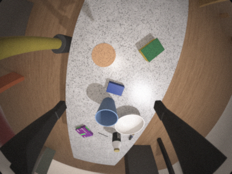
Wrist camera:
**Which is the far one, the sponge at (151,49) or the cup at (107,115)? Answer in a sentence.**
Comparing the sponge at (151,49) with the cup at (107,115), the object at greater depth is the cup.

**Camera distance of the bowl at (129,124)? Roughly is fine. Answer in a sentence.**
The camera is separated from the bowl at (129,124) by 19 inches.

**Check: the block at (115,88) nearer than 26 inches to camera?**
yes

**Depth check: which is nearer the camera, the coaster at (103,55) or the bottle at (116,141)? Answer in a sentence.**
Looking at the coaster at (103,55) and the bottle at (116,141), the camera sits closer to the coaster.

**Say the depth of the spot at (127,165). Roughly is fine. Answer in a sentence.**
Measured from the camera, the spot at (127,165) is 44 inches away.

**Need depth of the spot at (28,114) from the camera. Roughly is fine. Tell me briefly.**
The scene depth at the spot at (28,114) is 51 inches.

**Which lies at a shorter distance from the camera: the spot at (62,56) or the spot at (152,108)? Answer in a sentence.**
Of the two, the spot at (62,56) and the spot at (152,108), the one nearest the camera is the spot at (152,108).

